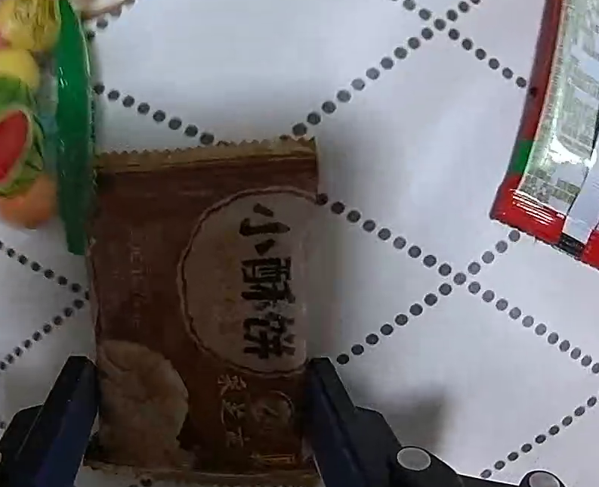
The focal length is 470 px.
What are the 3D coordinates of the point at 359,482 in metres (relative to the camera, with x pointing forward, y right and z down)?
(0.069, 0.012, 0.039)

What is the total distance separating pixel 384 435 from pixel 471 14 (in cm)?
9.3

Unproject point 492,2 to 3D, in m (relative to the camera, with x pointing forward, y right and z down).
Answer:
(0.095, 0.050, -0.057)

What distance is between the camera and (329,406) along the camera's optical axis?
8.9 centimetres

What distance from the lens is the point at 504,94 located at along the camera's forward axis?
0.323 ft

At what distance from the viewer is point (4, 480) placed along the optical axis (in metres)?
0.055

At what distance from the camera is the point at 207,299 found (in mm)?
96

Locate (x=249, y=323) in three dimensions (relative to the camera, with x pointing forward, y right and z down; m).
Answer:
(0.097, -0.010, 0.017)

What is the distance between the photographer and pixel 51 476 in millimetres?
66

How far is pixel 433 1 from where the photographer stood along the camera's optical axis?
0.312 feet

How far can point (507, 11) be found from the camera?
9.5cm

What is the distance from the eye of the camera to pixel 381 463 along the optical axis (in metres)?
0.072

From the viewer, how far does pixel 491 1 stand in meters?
0.095
